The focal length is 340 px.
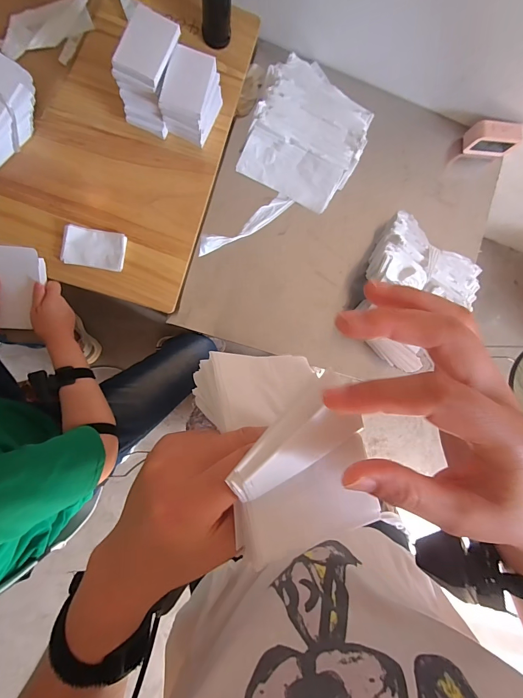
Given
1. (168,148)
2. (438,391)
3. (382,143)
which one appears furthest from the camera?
(382,143)

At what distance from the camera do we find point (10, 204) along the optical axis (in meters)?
0.784

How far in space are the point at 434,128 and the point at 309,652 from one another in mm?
1310

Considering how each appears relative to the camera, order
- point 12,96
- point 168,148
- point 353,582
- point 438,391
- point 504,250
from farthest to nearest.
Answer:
point 504,250, point 168,148, point 12,96, point 353,582, point 438,391

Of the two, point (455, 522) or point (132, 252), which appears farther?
point (132, 252)

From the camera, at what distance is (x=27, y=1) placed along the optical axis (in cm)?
77.3

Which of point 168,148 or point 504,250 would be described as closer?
point 168,148

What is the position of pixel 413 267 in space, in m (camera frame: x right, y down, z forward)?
(0.397, -0.211, 0.873)

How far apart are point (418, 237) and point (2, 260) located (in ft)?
3.184

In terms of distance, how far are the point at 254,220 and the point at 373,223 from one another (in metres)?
0.366

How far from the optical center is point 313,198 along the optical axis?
0.928 m

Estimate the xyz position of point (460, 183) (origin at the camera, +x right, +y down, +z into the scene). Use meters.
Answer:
(0.603, -0.503, 1.018)

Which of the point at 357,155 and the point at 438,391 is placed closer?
the point at 438,391

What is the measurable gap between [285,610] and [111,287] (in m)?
0.749

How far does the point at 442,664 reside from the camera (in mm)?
177

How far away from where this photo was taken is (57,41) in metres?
0.780

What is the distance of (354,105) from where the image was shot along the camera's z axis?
0.932 meters

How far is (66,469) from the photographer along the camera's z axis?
18.89 inches

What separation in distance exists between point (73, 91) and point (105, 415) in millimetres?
773

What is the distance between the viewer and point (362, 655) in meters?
0.185

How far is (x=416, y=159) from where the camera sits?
100.9cm

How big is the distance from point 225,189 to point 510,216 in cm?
150.1

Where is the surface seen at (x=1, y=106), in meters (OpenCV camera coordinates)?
(-0.528, -0.493, 0.682)
